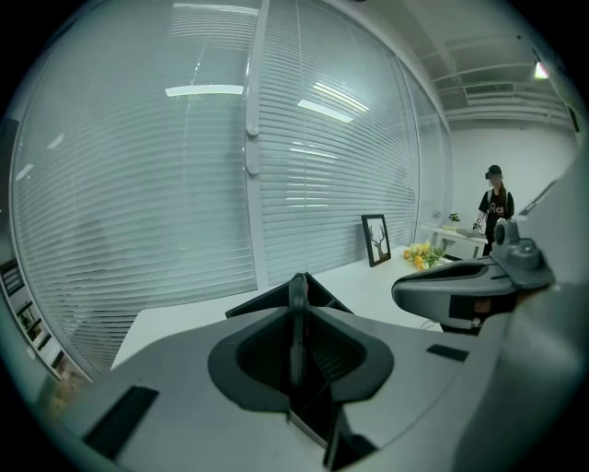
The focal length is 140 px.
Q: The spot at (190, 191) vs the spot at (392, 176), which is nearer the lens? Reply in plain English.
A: The spot at (190, 191) is closer.
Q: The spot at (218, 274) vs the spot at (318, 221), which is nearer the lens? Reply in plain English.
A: The spot at (218, 274) is closer.
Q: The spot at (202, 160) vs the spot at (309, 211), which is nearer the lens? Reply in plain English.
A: The spot at (202, 160) is closer.
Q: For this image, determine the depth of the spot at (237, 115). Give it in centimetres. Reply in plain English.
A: Roughly 27.9 cm.
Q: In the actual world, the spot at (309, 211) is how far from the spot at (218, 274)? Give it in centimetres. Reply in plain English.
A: I'd say 32.8 cm.
